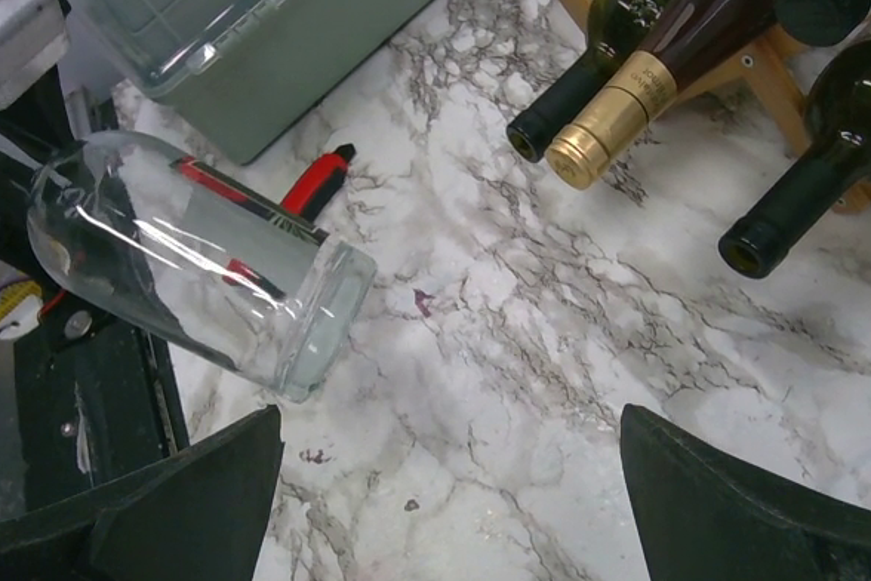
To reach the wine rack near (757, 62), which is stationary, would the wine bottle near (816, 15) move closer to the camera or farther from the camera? farther
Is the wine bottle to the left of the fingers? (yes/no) no
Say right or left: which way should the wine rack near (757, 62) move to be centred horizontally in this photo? left
